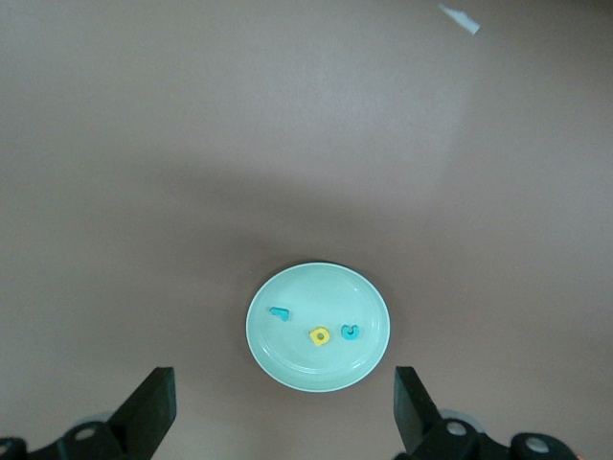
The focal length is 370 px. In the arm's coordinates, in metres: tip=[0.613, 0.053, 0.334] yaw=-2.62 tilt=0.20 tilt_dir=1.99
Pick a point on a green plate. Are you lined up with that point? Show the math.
Green plate: at (316, 287)
Going straight down, the gripper lands at: (306, 208)
Offset right in the picture: about 0.012 m
Offset up in the picture: about -0.112 m
Picture right, in the arm's axes = (cos(yaw), sin(yaw)) = (cos(-2.62), sin(-2.62)) = (-0.867, -0.498)
Picture up, in the arm's axes = (-sin(yaw), cos(yaw)) = (0.498, -0.867)
Move = offset right * picture right + offset up * picture up = 0.012 * (-0.867, -0.498) + (-0.112) * (0.498, -0.867) = (-0.066, 0.091) m
New position = tip + move = (0.613, 0.053) + (-0.066, 0.091) = (0.547, 0.144) m
Distance to move = sqrt((-0.066)^2 + 0.091^2) = 0.112 m
Lined up (within 0.02 m)? 0.112 >= 0.02, so no
